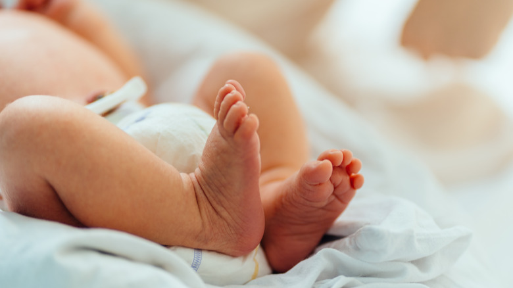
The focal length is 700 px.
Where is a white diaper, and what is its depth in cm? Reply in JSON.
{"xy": [185, 156], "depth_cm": 31.3}
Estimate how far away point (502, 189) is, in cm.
42.8
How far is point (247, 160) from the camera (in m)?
0.28
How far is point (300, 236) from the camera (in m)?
0.32
